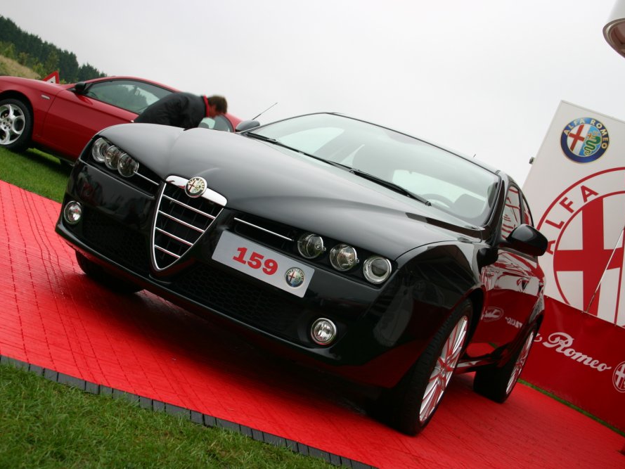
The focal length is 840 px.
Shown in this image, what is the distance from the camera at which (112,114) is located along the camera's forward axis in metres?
11.4

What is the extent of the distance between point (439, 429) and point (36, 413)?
2.85 meters

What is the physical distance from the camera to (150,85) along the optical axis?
11919mm

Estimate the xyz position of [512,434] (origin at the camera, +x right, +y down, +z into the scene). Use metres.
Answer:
(1.42, 1.42, 5.93)

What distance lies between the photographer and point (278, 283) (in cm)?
374

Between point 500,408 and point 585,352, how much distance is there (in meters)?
2.92

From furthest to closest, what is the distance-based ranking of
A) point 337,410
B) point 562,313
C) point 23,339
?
point 562,313
point 337,410
point 23,339

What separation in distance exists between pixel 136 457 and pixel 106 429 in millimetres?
194

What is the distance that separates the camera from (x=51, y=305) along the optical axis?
425 centimetres

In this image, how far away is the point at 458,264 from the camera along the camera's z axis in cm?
407

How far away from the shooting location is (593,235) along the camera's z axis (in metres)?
9.86

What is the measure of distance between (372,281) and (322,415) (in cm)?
80

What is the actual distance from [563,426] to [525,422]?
0.87 metres

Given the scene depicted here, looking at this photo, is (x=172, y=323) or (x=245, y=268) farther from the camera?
(x=172, y=323)

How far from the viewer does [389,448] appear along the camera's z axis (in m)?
3.99

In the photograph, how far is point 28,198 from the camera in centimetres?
789

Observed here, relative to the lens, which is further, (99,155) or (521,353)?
(521,353)

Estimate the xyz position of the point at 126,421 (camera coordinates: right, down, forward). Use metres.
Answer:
(-0.65, 0.65, 2.94)

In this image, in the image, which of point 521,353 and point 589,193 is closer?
point 521,353

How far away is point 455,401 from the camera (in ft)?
20.7

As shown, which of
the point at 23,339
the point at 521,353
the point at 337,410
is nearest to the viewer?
the point at 23,339

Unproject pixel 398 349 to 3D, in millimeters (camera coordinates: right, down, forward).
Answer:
(392, 524, 3838)

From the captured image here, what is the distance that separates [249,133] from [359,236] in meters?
2.00
